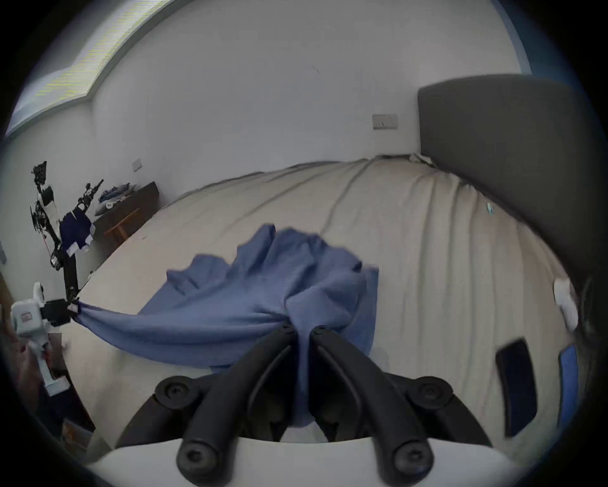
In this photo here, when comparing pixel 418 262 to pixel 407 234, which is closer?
pixel 418 262

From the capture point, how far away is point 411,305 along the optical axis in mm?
226

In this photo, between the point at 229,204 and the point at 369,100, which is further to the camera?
the point at 369,100

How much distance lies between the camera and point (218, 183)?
1252 mm

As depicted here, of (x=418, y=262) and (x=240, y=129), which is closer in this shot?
(x=418, y=262)

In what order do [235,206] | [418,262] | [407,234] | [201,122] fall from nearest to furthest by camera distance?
[418,262] < [407,234] < [235,206] < [201,122]

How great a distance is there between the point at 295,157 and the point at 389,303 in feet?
3.77

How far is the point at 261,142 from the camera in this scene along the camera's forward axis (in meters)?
1.10

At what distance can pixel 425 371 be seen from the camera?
0.15 metres

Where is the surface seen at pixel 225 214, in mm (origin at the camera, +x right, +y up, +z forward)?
(-310, 117, 666)

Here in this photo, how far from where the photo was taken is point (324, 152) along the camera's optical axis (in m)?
1.11

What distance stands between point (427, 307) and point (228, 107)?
1445mm

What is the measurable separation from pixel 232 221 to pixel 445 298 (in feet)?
2.05

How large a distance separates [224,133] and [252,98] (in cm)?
32.3

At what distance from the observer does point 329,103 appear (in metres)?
0.90

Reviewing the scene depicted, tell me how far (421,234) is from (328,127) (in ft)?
3.23

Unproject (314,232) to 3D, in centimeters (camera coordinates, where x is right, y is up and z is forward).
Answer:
(2.5, 2.8, 43.5)

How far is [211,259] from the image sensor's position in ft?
1.33

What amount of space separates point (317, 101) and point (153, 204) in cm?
170.2

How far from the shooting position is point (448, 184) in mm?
546

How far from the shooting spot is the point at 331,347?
74 millimetres

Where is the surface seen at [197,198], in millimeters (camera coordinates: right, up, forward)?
(-709, 304, 1045)

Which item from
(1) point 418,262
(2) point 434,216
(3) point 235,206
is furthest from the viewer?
(3) point 235,206
